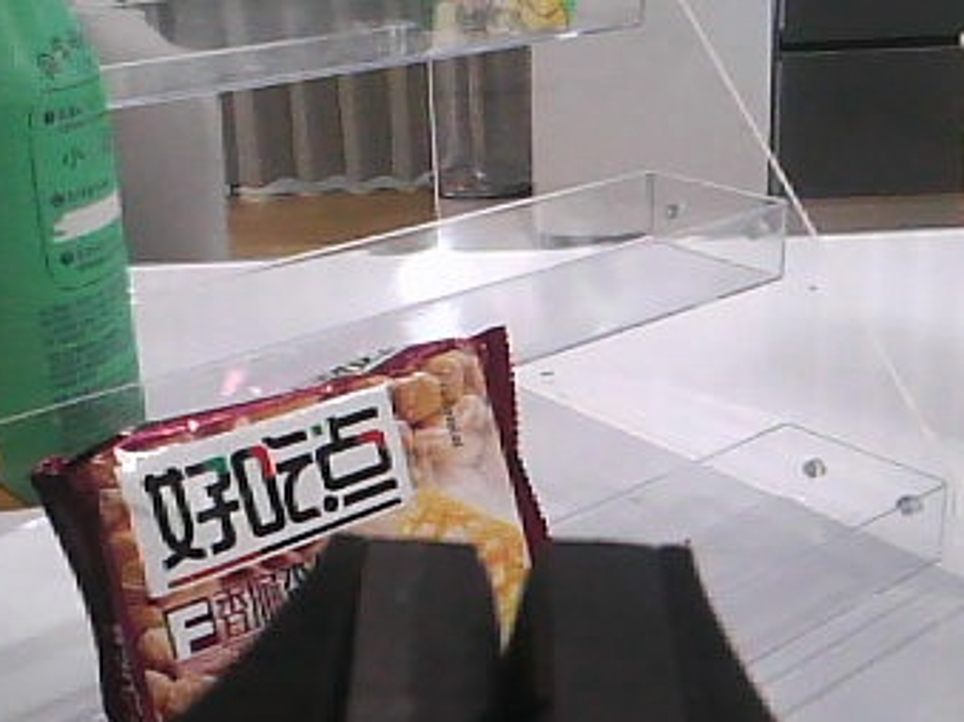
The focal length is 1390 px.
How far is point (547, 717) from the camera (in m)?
0.089
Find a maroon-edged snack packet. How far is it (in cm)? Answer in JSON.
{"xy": [197, 521], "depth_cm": 35.0}
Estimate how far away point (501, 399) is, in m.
0.412
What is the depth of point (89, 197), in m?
0.363
